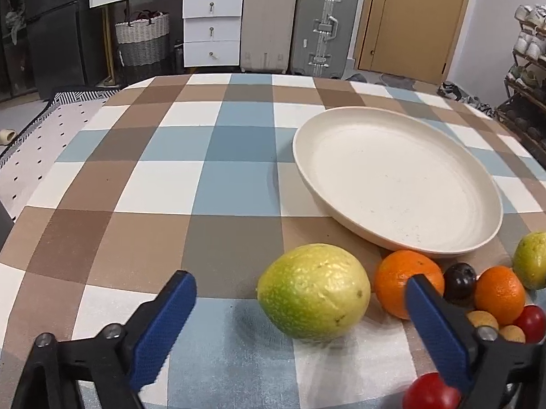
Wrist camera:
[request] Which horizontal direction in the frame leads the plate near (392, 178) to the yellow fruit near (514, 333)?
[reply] Right
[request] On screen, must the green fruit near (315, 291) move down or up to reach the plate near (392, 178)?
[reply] Up
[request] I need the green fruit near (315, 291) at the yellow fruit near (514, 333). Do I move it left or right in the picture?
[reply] Right
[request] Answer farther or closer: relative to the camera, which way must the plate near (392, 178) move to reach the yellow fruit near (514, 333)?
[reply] Closer
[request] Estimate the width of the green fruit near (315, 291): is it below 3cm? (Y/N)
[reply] N
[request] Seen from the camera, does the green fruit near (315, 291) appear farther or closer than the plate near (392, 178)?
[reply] Closer
